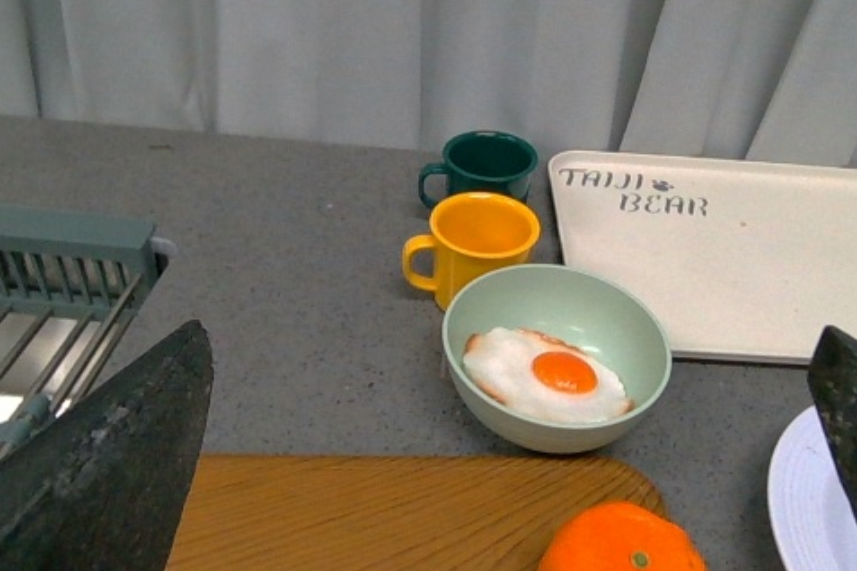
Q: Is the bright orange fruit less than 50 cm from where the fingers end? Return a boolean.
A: True
